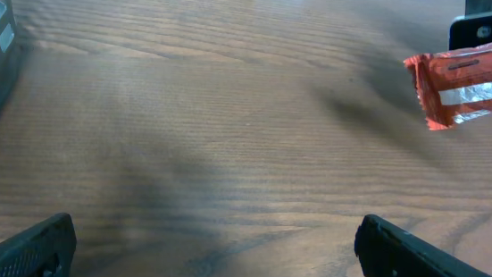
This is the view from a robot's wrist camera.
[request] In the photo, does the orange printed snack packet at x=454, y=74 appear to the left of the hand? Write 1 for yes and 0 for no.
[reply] 0
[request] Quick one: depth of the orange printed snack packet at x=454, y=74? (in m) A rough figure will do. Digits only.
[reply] 0.18
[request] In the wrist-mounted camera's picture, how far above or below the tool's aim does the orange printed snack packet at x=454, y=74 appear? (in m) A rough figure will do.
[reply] up: 0.02
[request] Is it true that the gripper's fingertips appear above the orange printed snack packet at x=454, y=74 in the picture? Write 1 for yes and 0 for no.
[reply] 0
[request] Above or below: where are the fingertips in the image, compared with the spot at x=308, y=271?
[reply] above
